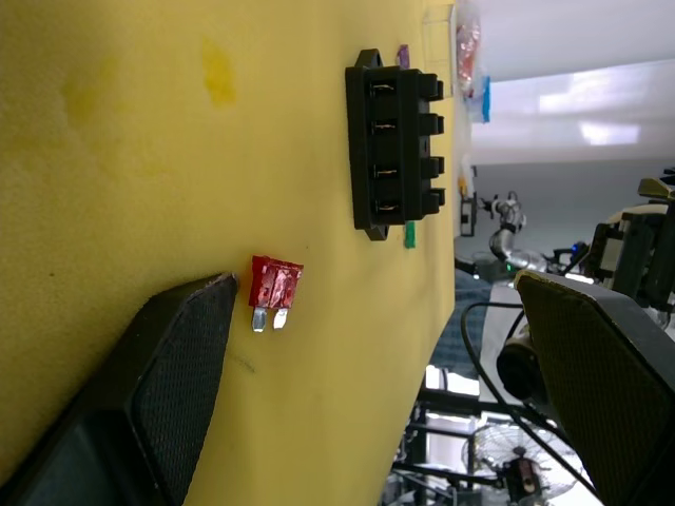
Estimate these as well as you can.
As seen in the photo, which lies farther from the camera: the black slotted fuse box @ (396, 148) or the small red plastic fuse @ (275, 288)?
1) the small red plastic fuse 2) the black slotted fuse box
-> 2
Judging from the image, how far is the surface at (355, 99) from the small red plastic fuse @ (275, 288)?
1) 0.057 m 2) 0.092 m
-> 2
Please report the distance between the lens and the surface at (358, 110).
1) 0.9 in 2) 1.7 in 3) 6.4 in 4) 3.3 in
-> 3
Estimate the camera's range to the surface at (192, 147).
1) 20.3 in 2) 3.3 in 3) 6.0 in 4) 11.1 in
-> 2
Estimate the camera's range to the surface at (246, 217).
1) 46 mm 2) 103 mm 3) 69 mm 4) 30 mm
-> 2
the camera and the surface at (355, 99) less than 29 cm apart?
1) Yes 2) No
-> 1
